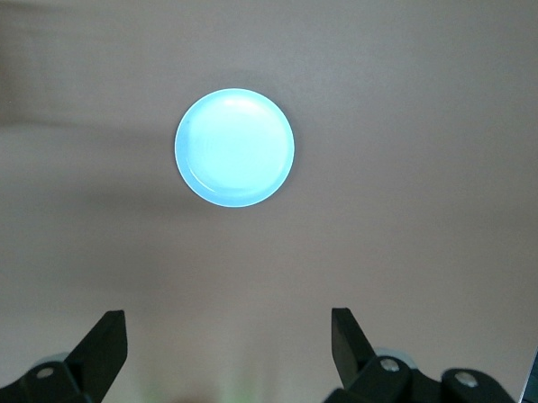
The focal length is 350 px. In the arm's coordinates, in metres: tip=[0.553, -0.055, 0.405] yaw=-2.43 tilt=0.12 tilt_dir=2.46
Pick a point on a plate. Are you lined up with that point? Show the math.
Plate: at (234, 147)
Spot straight below the gripper: (236, 167)
Offset right in the picture: about -0.002 m
Offset up in the picture: about 0.031 m
Picture right, in the arm's axes = (cos(yaw), sin(yaw)) = (cos(-2.43), sin(-2.43)) = (-0.757, -0.653)
Picture up, in the arm's axes = (-sin(yaw), cos(yaw)) = (0.653, -0.757)
Move = offset right * picture right + offset up * picture up = -0.002 * (-0.757, -0.653) + 0.031 * (0.653, -0.757) = (0.022, -0.022) m
Goal = tip + move = (0.553, -0.055) + (0.022, -0.022) = (0.575, -0.077) m
Distance to move = sqrt(0.022^2 + (-0.022)^2) = 0.031 m
Lined up (within 0.02 m)? 0.031 >= 0.02, so no
